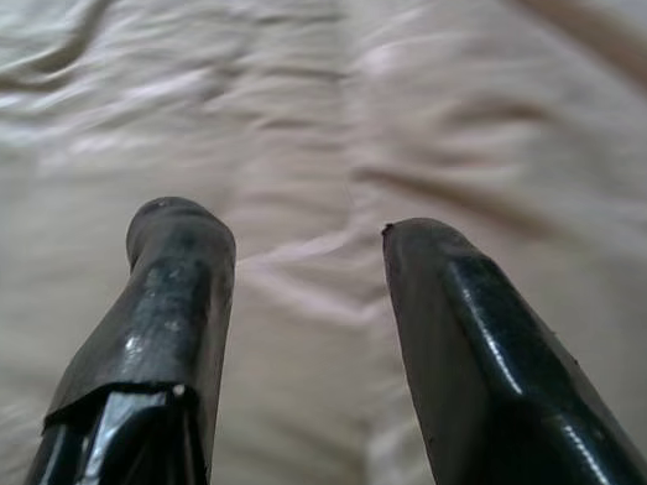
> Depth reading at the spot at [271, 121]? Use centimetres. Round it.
36
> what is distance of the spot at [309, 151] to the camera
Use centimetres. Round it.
35
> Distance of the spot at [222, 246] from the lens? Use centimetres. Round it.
8
